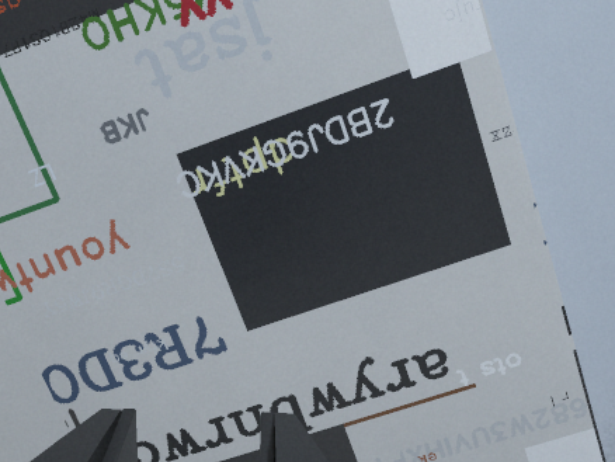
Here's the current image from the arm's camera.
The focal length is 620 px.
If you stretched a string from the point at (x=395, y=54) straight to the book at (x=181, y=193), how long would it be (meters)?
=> 0.053 m.
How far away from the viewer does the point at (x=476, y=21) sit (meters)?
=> 0.125 m.
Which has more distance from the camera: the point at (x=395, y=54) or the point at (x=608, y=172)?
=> The point at (x=608, y=172).
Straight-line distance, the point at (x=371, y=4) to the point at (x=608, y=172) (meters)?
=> 0.073 m.
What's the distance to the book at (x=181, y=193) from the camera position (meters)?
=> 0.131 m.
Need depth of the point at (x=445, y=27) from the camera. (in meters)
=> 0.124 m.
